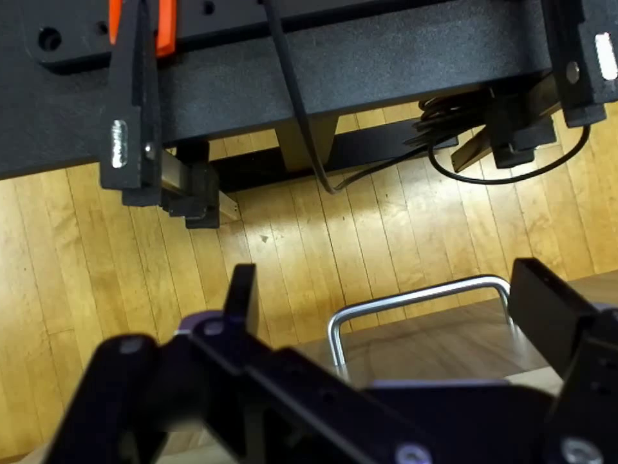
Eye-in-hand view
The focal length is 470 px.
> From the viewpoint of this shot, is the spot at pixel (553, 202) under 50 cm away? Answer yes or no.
no
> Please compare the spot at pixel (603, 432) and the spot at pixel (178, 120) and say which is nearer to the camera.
spot at pixel (603, 432)
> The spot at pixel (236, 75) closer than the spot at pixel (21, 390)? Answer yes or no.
yes
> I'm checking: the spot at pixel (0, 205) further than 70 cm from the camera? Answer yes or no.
yes
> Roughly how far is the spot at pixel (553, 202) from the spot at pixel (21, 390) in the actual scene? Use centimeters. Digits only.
117.8
